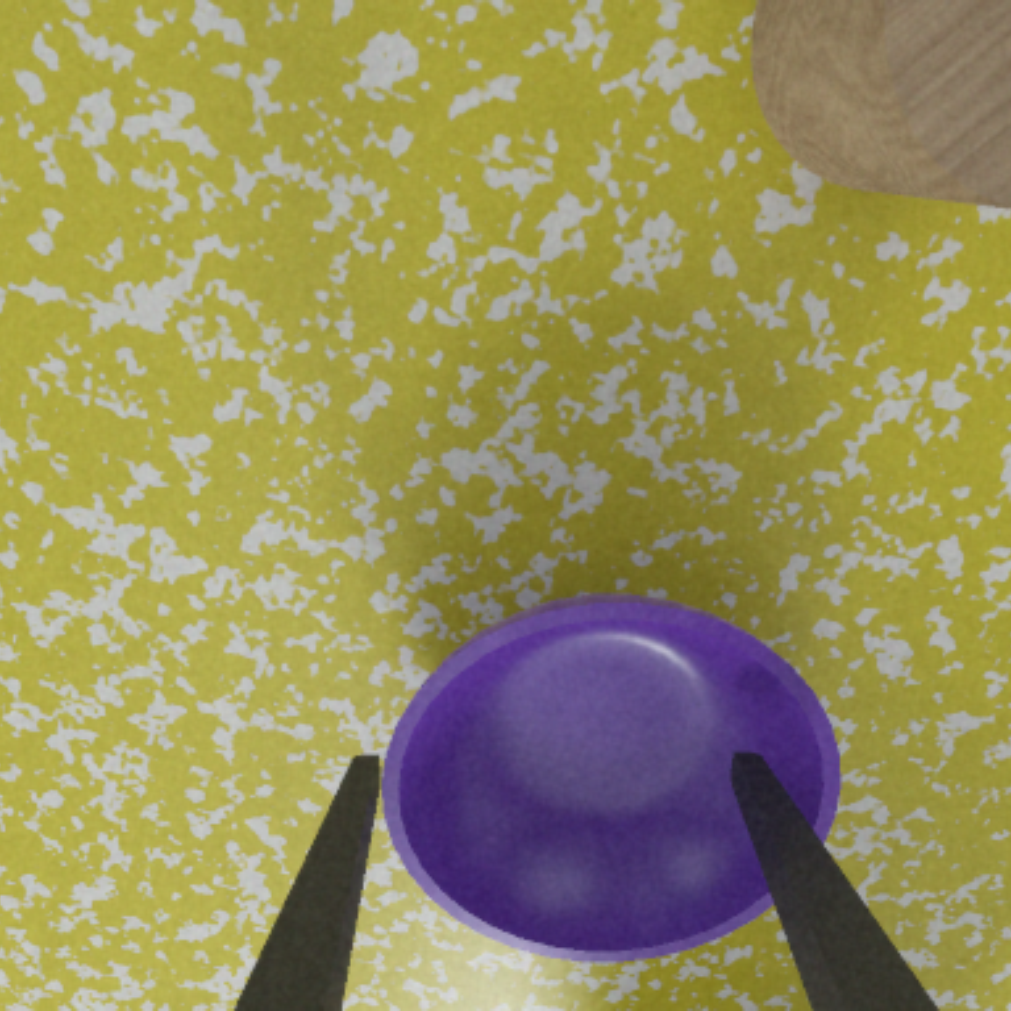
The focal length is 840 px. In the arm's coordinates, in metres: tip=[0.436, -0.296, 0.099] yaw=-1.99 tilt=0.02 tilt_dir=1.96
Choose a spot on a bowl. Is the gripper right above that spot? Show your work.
Bowl: pixel (601, 777)
Going straight down, the gripper lands at: (551, 718)
Offset right in the picture ≈ 0.010 m
Offset up in the picture ≈ -0.015 m
Picture right, in the arm's axes = (cos(yaw), sin(yaw)) = (cos(-1.99), sin(-1.99)) = (-0.407, -0.913)
Picture up, in the arm's axes = (-sin(yaw), cos(yaw)) = (0.913, -0.407)
Move = offset right × picture right + offset up × picture up = 0.010 × (-0.407, -0.913) + (-0.015) × (0.913, -0.407) = (-0.018, -0.003) m
New position = tip + move = (0.436, -0.296) + (-0.018, -0.003) = (0.418, -0.299) m
Distance to move = √((-0.018)² + (-0.003)²) = 0.018 m
Lined up (within 0.02 m)? 0.018 < 0.02, so yes
